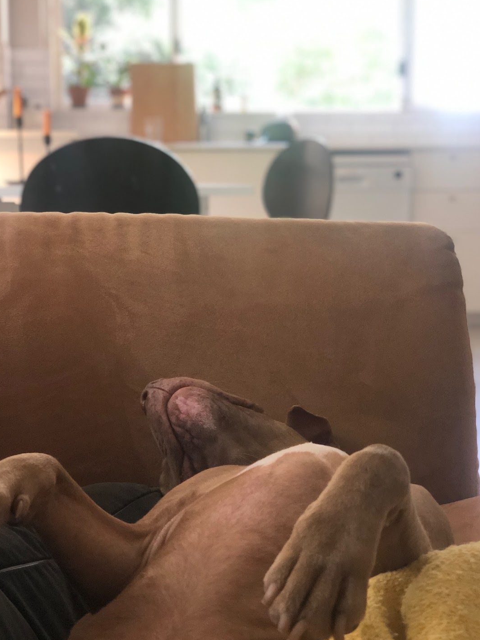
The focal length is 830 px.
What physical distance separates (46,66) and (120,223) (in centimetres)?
428

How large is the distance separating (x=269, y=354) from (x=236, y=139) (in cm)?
438

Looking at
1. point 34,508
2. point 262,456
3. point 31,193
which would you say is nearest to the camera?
point 34,508

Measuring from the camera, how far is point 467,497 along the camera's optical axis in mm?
1183

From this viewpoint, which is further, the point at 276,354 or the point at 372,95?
the point at 372,95

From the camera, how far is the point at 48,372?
1117 mm

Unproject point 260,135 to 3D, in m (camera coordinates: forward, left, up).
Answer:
(5.22, -0.13, 1.17)

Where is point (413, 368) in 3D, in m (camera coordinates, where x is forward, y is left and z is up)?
(1.17, -0.25, -0.07)

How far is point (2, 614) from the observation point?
0.73 meters

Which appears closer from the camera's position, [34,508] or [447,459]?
[34,508]

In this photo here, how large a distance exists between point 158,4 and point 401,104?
174cm

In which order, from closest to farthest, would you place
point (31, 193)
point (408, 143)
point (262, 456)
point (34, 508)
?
point (34, 508) → point (262, 456) → point (31, 193) → point (408, 143)

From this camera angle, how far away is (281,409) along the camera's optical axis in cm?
113

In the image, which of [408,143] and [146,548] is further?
[408,143]

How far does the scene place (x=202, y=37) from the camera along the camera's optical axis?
5437 millimetres

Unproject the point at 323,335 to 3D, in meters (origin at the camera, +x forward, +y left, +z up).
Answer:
(1.16, -0.12, -0.02)

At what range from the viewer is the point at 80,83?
526cm

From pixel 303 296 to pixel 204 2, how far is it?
185 inches

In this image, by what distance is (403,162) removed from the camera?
4.95m

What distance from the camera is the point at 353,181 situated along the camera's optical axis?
4.91 meters

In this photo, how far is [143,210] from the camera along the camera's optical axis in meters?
2.04

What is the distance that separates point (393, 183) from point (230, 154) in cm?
110

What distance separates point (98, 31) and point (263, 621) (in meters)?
5.08
